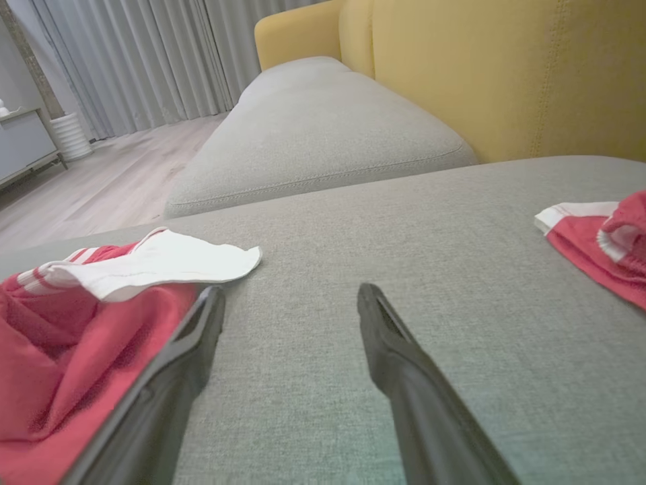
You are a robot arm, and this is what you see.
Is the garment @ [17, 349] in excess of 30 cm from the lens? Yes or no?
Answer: no
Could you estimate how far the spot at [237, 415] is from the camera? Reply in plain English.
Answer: The picture puts the spot at [237, 415] at a depth of 15.3 cm.
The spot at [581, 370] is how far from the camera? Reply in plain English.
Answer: The camera sees the spot at [581, 370] at a depth of 15.9 cm.
